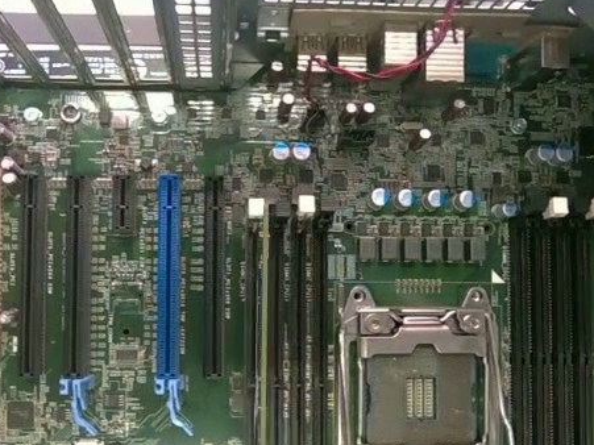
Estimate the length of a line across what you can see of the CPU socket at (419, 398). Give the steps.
Actual size ≈ 7.8 cm
Edge pixels: (339, 398), (503, 398)
Size in the image = 503 - 339 = 164 px
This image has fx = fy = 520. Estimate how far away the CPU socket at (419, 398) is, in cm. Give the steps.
Distance from the camera = focal length * actual size / size in the image = 520 * 7.8 / 164 = 24.7 cm
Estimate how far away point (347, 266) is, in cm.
24.2
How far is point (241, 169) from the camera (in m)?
0.242
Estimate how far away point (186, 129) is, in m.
0.242
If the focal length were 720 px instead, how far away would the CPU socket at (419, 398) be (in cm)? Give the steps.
Distance from the camera = focal length * actual size / size in the image = 720 * 7.8 / 164 = 34.2 cm
